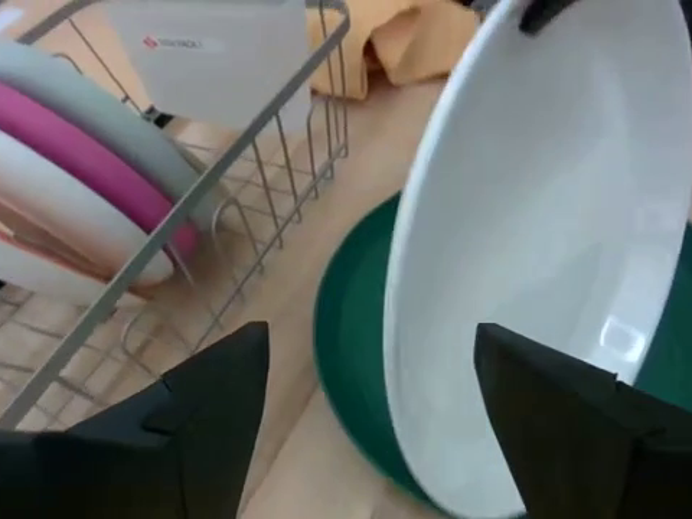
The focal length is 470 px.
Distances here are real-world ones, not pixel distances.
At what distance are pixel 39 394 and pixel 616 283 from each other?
11.30 inches

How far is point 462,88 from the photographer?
0.131 meters

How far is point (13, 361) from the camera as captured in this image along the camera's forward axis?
0.381 meters

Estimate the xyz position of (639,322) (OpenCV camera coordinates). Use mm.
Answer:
(157, 34, 254)

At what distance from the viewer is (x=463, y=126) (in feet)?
0.489

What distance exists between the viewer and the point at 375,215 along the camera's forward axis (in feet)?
1.211

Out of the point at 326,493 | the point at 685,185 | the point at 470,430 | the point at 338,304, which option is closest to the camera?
the point at 470,430

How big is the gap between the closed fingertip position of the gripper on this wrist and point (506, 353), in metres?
0.032

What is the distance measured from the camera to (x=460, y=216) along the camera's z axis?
0.554 ft

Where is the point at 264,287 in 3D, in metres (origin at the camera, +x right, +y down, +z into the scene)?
(-0.067, 0.023, 0.379)

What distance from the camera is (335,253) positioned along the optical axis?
1.158 feet

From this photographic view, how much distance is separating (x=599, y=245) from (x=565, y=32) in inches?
4.49

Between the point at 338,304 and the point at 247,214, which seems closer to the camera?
the point at 338,304

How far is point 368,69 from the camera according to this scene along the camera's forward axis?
496mm

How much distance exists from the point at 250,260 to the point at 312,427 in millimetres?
157

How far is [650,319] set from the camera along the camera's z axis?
25.4cm

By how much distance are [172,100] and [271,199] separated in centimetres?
13.1

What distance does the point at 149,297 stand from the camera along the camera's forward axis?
1.173 feet

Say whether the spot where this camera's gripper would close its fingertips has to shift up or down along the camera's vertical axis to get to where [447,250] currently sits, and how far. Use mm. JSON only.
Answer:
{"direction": "up", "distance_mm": 23}

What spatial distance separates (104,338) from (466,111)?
0.350 metres

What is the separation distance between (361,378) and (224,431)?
0.241 m

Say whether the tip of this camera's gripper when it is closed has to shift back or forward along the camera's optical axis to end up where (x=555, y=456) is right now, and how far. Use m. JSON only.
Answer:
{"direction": "back", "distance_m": 0.035}

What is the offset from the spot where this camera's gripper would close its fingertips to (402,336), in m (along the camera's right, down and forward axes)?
(0.011, 0.003, 0.032)

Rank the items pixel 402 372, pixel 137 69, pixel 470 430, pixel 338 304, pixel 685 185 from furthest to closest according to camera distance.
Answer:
pixel 137 69 → pixel 338 304 → pixel 685 185 → pixel 470 430 → pixel 402 372

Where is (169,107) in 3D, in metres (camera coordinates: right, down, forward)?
(-0.168, -0.145, 0.438)

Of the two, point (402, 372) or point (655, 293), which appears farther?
point (655, 293)

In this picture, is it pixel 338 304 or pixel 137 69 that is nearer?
pixel 338 304
